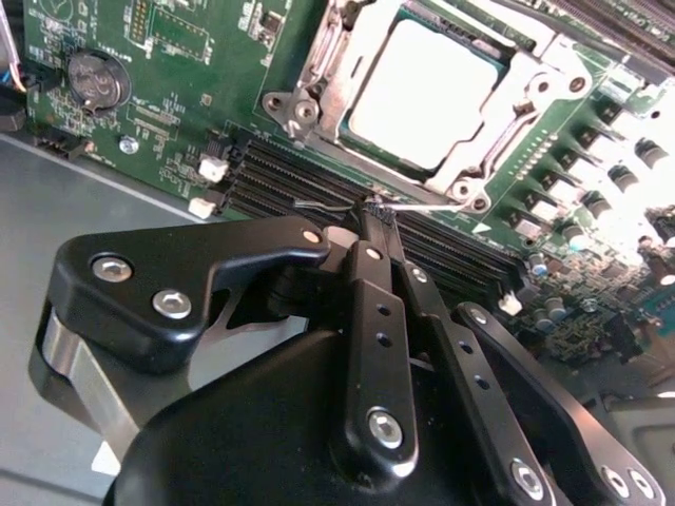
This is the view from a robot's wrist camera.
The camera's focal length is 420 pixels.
1. The cpu cover located at [347, 63] is how far from the camera?
Options: 241 mm | 404 mm | 144 mm
144 mm
2. Pixel [584, 218] or pixel [77, 339], which one's closer?
Options: pixel [584, 218] | pixel [77, 339]
pixel [77, 339]
3. What's the distance to pixel [657, 392] from the camera position?
Options: 131 mm | 192 mm | 90 mm
192 mm
4. Judging from the image, how far is the cpu cover located at [347, 63] from pixel [657, 392]?
Options: 345 mm | 201 mm
201 mm
5. Pixel [354, 181] — depth?
Options: 389 mm | 178 mm
178 mm
6. what depth is pixel [513, 355] at
Options: 451 mm | 219 mm | 52 mm | 106 mm
106 mm
7. Nearer to camera: pixel [425, 405], or pixel [670, 167]?
Options: pixel [425, 405] | pixel [670, 167]
pixel [425, 405]
